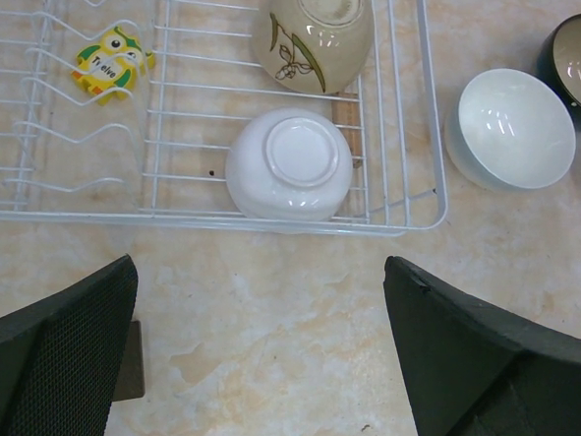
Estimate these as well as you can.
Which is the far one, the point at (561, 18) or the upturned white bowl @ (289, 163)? The point at (561, 18).
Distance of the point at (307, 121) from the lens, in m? About 0.341 metres.
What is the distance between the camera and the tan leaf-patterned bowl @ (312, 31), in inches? About 14.0 inches.
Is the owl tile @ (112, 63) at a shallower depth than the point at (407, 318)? No.
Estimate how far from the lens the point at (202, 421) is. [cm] About 34.6 centimetres.
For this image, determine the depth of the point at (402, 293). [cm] About 13.3 centimetres.
